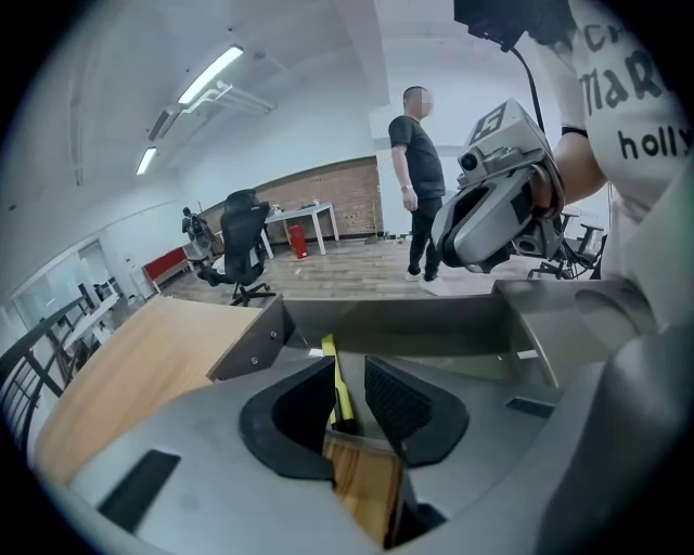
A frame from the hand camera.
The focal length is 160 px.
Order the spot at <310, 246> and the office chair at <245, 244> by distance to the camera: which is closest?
office chair at <245, 244>
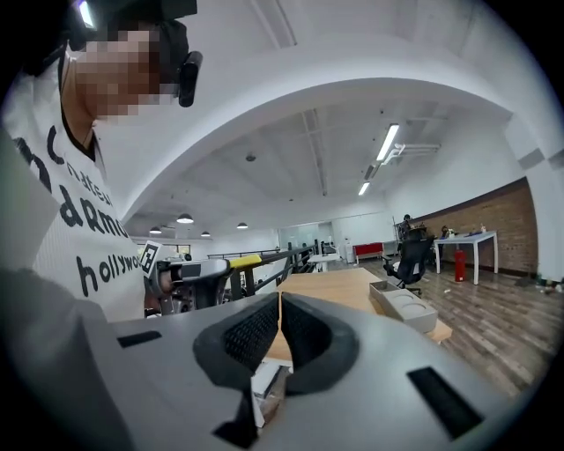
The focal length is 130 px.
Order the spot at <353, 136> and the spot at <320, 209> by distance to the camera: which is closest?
spot at <353, 136>
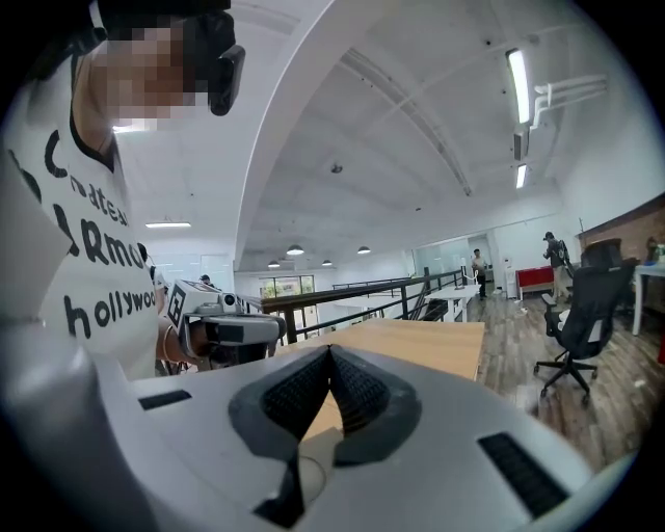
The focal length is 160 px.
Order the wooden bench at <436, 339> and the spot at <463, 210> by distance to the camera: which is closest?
wooden bench at <436, 339>
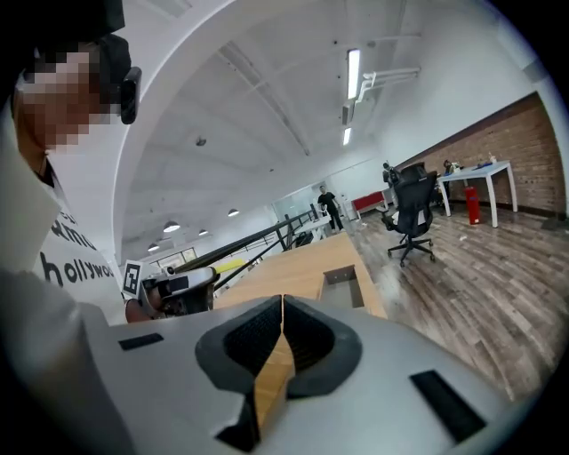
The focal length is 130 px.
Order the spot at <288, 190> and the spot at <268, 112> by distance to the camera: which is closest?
spot at <268, 112>
